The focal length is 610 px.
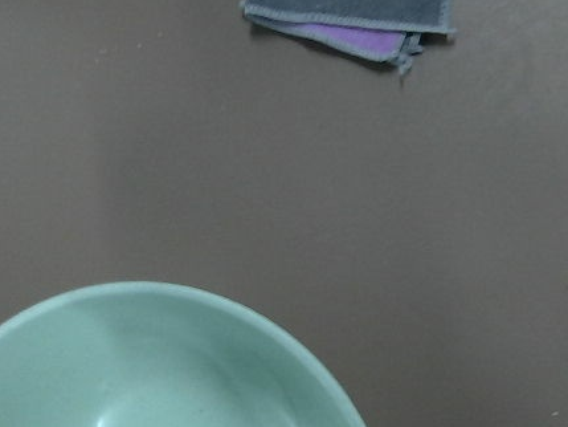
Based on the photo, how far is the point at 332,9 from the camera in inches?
15.24

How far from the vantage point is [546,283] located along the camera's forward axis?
0.340 metres

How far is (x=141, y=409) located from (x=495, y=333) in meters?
0.215

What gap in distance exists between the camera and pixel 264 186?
1.304ft

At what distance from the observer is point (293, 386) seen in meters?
0.200

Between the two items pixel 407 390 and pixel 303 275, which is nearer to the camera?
pixel 407 390

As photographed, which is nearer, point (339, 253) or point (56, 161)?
point (339, 253)

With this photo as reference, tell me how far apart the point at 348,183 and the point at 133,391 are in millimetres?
206

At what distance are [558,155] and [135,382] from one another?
0.867 feet

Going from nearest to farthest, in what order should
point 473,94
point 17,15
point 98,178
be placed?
point 473,94, point 98,178, point 17,15

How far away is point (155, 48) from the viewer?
1.416 feet

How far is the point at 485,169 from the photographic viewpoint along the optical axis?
357 mm

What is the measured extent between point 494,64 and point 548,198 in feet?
0.287

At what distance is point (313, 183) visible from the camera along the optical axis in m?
0.388

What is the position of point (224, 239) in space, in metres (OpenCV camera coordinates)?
(-0.038, 0.017, 0.401)

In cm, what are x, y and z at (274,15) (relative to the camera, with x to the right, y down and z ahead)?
(-0.6, -12.7, 39.6)

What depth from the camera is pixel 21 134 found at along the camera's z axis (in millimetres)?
456

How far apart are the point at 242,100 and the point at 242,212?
0.075m

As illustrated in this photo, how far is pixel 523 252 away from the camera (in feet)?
1.132

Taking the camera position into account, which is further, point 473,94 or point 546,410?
point 473,94

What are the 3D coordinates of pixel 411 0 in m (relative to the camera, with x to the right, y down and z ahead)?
(0.079, -0.132, 0.375)

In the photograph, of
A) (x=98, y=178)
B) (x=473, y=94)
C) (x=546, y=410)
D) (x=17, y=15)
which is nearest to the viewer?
(x=546, y=410)
